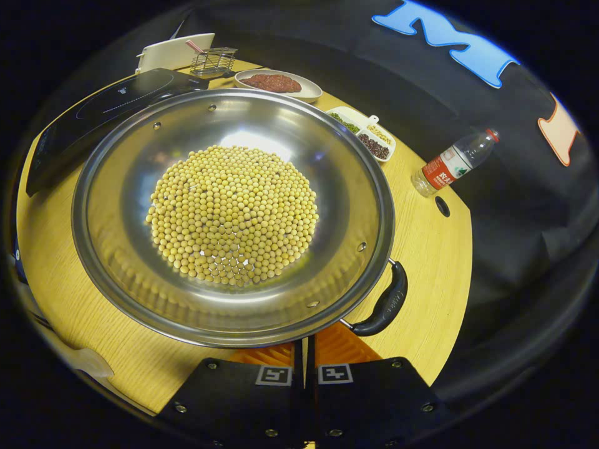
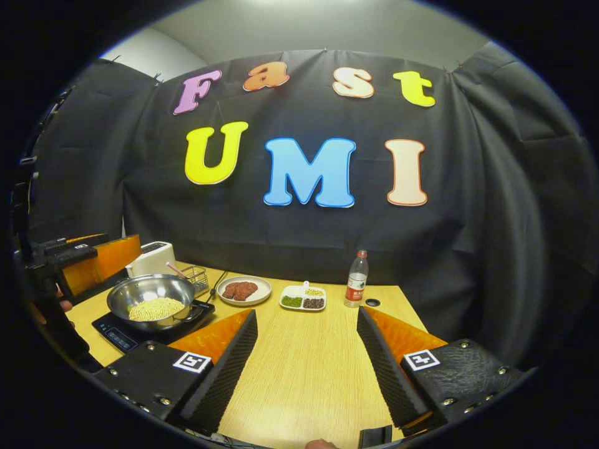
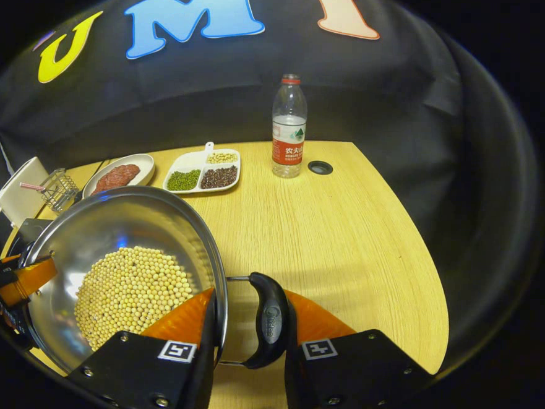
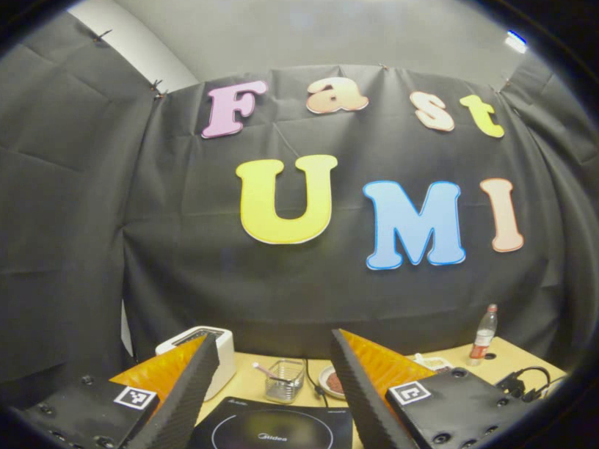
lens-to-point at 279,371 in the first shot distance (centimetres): 5.9
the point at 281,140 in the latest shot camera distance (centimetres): 85.9
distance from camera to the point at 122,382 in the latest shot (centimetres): 5.9
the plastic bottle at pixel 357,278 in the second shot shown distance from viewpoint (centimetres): 59.8
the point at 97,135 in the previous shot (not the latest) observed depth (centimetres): 40.8
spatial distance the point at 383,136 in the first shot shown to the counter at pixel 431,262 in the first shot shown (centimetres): 31.2
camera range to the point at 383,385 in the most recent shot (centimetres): 7.5
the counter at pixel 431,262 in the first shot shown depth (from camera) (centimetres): 26.9
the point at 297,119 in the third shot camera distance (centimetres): 30.5
